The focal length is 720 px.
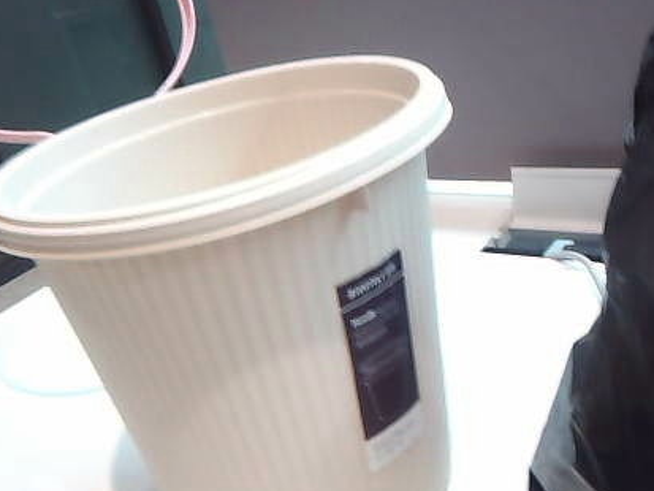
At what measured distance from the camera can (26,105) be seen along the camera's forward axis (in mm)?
3105

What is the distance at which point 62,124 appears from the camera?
3251mm

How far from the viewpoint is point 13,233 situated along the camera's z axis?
31.1cm

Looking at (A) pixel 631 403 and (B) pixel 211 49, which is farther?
(B) pixel 211 49

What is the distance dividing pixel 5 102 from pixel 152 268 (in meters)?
3.065

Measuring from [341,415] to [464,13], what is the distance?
540mm

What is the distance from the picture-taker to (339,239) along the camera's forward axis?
1.041 feet

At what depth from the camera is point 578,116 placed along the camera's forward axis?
75.2cm

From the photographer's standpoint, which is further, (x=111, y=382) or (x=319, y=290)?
(x=111, y=382)

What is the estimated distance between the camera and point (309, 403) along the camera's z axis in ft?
1.144

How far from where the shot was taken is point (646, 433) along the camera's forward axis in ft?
0.959

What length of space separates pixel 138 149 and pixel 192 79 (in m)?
3.400

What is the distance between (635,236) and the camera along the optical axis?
13.05 inches

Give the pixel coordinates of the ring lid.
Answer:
(173, 13)

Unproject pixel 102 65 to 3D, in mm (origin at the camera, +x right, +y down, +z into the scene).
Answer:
(-1032, -821, 3386)

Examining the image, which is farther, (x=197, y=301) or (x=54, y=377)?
(x=54, y=377)

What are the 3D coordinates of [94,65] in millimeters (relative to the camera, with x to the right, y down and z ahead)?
(-1059, -814, 3356)

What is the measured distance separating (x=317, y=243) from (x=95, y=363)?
0.147 metres
